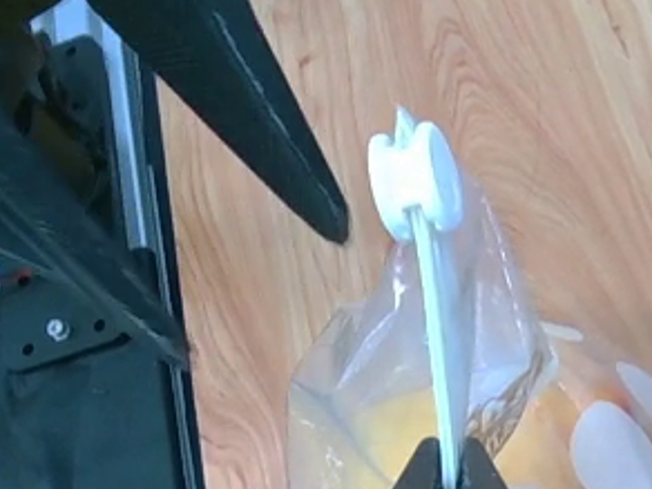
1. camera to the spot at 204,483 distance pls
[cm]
41.0 cm
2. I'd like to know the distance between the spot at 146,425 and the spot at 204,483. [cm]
4.1 cm
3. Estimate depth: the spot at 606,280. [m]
0.382 m
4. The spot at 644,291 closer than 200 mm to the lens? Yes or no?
no
